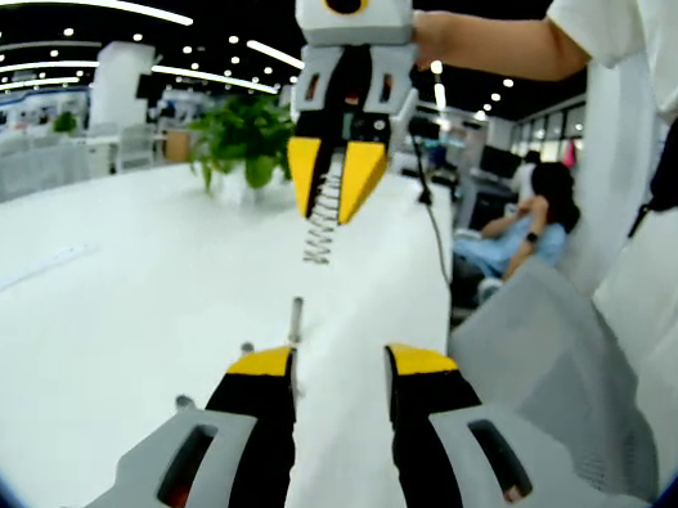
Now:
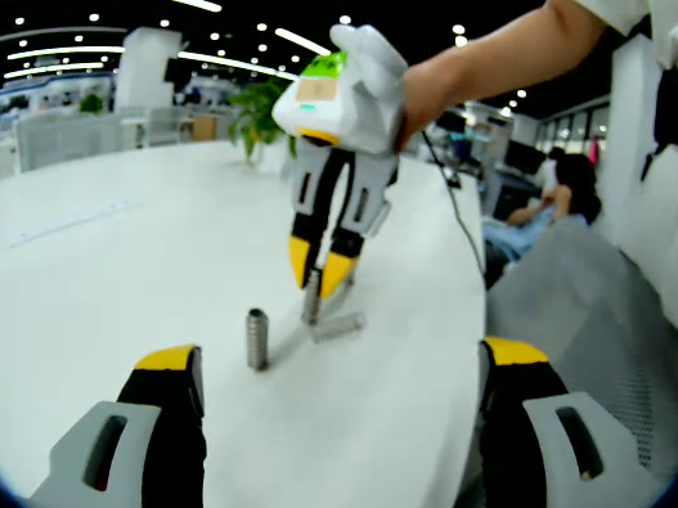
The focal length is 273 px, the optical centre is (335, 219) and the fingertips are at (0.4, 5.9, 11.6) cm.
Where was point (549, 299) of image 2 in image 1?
[515, 347]
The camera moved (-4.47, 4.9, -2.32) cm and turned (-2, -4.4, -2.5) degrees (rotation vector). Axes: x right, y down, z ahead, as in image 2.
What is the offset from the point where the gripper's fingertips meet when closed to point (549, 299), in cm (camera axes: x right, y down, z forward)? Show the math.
Match in image 1: (515, 347)
Lens distortion: too large to triangulate
Depth by eye ≈ 22.1 cm
Right of the camera ≈ 23.4 cm
Down from the camera ≈ 8.7 cm
From the fingertips = (right, down, depth) − fingertips = (23.4, 8.7, 22.1) − (0.4, 5.9, 11.6) = (23.0, 2.8, 10.5) cm
If I closed now, would that point be between the fingertips? no
